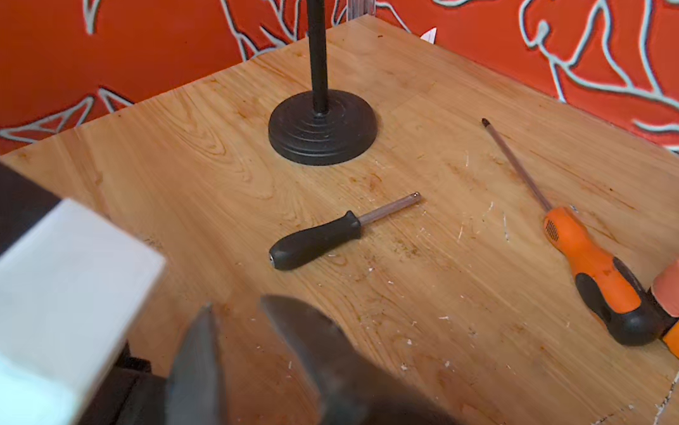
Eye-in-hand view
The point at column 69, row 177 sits 42 cm from the camera.
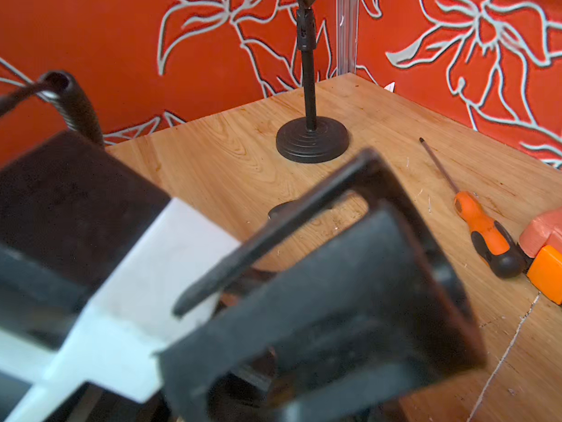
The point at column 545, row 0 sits 35 cm from the camera.
